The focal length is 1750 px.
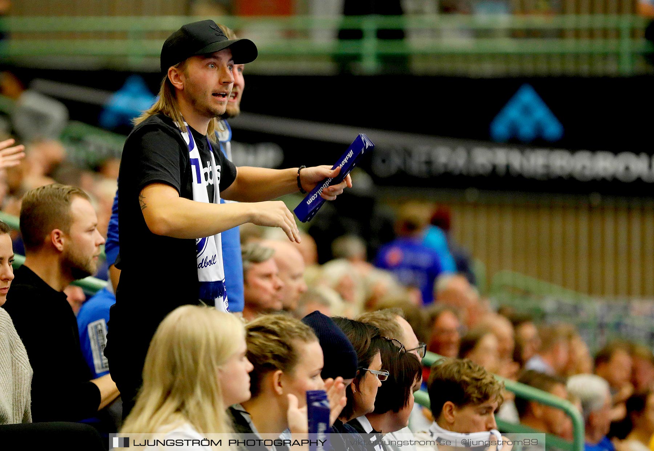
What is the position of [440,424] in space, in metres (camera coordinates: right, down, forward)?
(0.46, 0.80, 7.06)

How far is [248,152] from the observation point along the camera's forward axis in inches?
862

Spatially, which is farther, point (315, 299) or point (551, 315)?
point (551, 315)

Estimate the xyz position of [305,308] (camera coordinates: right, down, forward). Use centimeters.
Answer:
(-12, 49, 1026)

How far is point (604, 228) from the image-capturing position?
23.7 metres

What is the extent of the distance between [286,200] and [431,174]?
1.94m

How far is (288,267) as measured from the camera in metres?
9.66

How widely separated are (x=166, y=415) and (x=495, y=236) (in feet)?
65.8

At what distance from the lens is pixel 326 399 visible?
4750 mm

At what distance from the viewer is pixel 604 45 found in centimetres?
2245

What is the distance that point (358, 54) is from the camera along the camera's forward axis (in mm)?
23016

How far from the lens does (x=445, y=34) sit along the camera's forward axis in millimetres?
23375

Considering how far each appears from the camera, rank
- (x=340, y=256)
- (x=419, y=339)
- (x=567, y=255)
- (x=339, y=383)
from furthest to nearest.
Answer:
(x=567, y=255) → (x=340, y=256) → (x=419, y=339) → (x=339, y=383)

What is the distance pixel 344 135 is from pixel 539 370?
10.5 meters

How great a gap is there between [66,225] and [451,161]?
15.6 metres

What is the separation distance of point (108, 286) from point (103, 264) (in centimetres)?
257

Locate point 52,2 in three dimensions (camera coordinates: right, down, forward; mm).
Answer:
(-4044, -3294, 25812)

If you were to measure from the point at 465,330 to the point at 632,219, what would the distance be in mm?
10426

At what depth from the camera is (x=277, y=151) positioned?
22.0 meters

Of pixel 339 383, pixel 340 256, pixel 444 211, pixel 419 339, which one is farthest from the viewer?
pixel 444 211

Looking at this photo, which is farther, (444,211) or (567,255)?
(567,255)

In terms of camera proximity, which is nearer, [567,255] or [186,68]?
[186,68]

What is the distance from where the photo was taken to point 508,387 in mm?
9328
